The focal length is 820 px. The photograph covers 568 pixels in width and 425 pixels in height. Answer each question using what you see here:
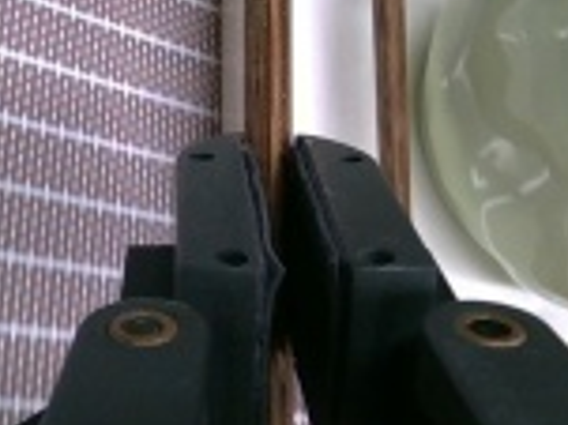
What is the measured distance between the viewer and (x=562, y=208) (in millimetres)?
168

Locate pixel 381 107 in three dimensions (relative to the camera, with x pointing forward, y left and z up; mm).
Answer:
(179, -21, 23)

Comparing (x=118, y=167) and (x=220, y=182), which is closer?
(x=220, y=182)

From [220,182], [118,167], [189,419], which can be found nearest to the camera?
[189,419]

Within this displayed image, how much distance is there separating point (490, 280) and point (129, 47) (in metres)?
0.12

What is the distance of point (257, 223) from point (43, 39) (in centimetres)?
8.5

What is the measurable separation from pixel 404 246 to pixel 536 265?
114 mm

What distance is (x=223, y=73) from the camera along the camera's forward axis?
181 mm

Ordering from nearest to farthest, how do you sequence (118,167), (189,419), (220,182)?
1. (189,419)
2. (220,182)
3. (118,167)

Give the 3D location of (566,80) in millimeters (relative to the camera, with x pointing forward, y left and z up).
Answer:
(156, -52, 25)

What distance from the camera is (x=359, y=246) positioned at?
81 mm

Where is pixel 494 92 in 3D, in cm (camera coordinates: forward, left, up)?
(17.5, -4.3, 2.5)

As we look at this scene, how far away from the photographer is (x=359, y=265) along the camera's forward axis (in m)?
0.08

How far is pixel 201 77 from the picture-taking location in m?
0.18

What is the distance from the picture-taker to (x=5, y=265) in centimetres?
13.9

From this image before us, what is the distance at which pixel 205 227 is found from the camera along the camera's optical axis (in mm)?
84

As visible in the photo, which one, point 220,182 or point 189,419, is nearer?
point 189,419

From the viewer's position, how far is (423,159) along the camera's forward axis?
21.3cm

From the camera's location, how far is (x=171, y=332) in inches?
2.83

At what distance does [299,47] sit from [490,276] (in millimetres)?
82
